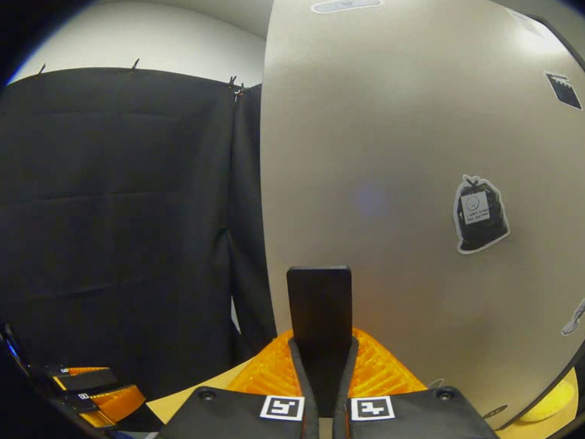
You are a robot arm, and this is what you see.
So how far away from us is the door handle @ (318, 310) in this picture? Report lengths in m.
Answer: about 0.102 metres
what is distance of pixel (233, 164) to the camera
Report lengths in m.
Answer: about 1.054 metres
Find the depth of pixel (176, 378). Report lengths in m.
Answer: about 0.967 metres
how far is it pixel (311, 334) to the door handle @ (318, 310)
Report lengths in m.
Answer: about 0.014 metres
